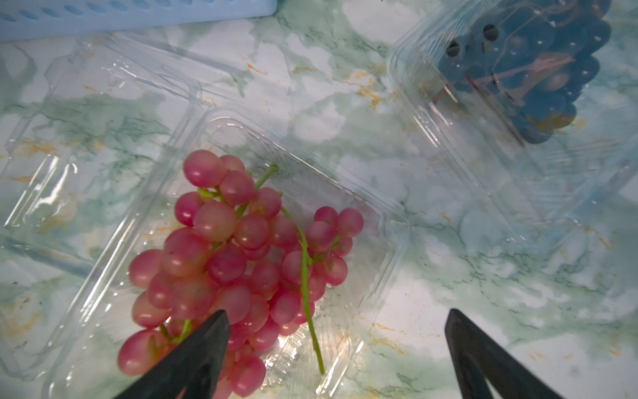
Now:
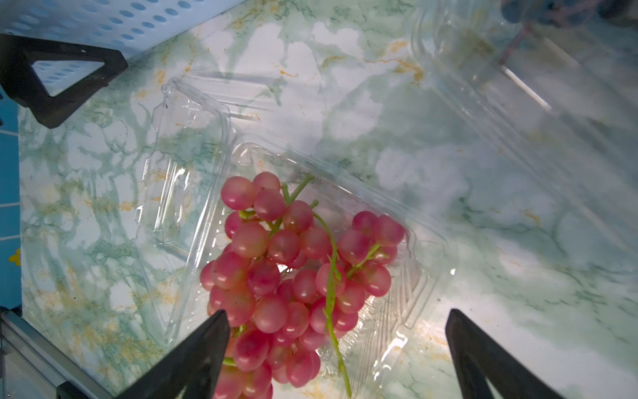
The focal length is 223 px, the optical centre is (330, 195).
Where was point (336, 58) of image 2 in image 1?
[307, 69]
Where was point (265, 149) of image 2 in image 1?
[220, 138]
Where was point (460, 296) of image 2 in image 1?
[398, 283]
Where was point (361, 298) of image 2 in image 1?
[321, 287]
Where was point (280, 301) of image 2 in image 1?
[245, 289]
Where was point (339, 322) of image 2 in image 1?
[298, 314]
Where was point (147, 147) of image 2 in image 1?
[17, 106]
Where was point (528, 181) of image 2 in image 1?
[444, 192]
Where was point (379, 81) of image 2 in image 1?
[343, 98]
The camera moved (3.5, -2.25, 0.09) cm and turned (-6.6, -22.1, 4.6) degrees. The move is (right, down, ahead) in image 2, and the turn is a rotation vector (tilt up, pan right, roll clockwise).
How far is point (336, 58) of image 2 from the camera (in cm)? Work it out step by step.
In image 1: (307, 69)
Lens distortion: small, but non-square pixels can throw off triangulation
Depth by eye ~ 16.2 cm
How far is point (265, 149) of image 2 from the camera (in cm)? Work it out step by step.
In image 1: (220, 138)
Lens distortion: small
With the camera's turn undone = (220, 138) rotated by (6.6, 22.1, -4.6) degrees = (307, 122)
Shift in x = 307 - 265 = 42 px
Pixels from centre = 307 - 330 = -23 px
Depth = (focal length * move right - pixels from centre * move ahead) / shift = (223 * 3.5 - (-23) * 0.09) / 42 = (780.5 - (-2.07)) / 42 = 782.57 / 42 = 18.6 cm
